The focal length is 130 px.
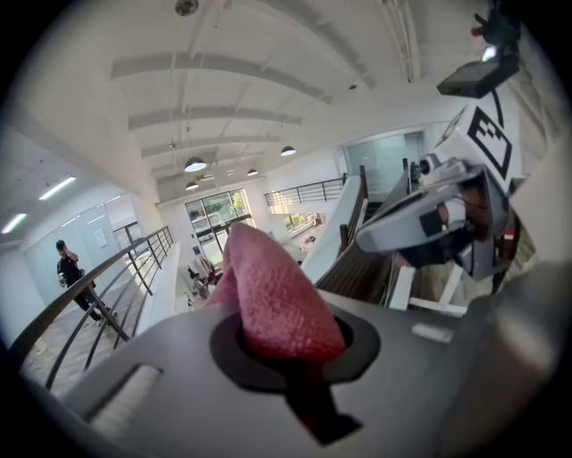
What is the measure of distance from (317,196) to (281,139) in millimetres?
3087

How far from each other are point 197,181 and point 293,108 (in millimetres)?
4792

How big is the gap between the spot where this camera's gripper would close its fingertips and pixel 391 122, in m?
4.924

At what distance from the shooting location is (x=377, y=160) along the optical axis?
15.467ft

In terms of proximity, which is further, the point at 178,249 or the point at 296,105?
the point at 178,249

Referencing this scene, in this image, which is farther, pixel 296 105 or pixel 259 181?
pixel 259 181

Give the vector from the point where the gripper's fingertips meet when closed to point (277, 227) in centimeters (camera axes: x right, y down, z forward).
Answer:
(-63.9, 26.0, 898.9)

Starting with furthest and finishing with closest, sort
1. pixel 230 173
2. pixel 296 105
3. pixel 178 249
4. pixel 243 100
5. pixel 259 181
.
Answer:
pixel 259 181 → pixel 230 173 → pixel 178 249 → pixel 296 105 → pixel 243 100

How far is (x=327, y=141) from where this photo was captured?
169.61 inches

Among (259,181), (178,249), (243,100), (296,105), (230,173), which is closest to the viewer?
(243,100)

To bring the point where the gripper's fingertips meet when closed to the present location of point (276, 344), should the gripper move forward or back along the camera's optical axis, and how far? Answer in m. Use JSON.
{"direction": "back", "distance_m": 0.050}

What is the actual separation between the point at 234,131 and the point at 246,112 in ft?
3.642

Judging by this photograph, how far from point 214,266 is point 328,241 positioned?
6528mm

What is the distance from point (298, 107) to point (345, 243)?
180.79 inches

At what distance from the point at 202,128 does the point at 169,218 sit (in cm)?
445.2

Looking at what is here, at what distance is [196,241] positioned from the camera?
601.5 centimetres

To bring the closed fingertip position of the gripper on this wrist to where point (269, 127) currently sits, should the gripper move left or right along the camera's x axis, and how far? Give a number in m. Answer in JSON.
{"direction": "left", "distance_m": 0.677}

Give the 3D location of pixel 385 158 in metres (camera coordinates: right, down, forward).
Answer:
(4.040, -2.629, 4.464)

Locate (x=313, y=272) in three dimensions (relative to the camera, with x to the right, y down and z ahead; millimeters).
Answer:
(529, 987, 2565)

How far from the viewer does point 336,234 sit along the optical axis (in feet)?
10.078

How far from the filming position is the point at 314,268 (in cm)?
258.2

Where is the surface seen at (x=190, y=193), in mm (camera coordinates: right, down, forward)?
(-4671, -1430, 5670)

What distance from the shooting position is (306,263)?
97.42 inches

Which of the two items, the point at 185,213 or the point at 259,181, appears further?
the point at 259,181

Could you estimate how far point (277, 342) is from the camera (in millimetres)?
60

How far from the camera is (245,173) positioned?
6997mm

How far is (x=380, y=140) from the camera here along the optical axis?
14.129 feet
